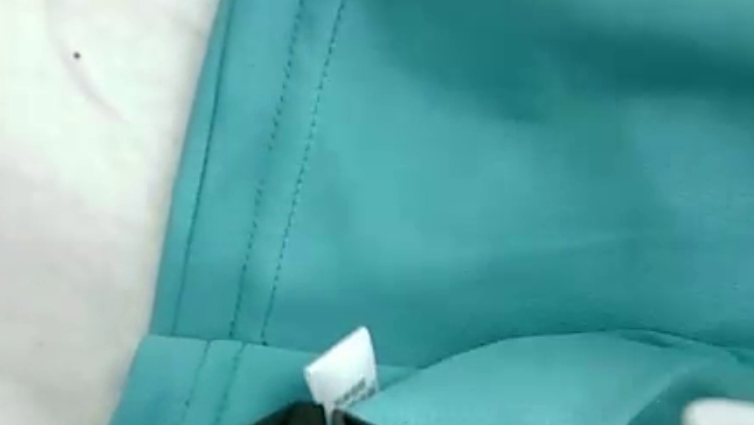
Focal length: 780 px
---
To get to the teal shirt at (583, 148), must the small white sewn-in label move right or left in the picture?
Right.
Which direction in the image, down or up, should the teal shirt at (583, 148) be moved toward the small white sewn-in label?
Down.
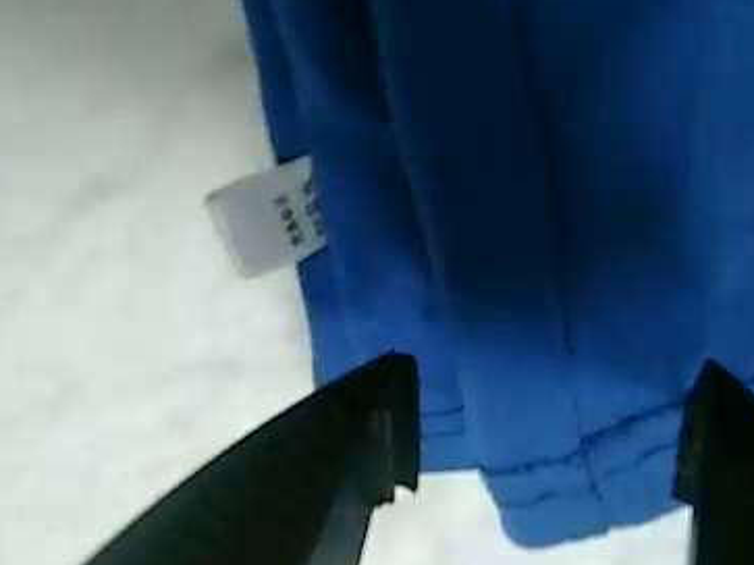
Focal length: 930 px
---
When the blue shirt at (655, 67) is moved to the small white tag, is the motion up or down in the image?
Down.
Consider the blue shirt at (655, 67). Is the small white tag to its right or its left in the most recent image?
Left.
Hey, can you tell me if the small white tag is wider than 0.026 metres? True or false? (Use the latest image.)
False.
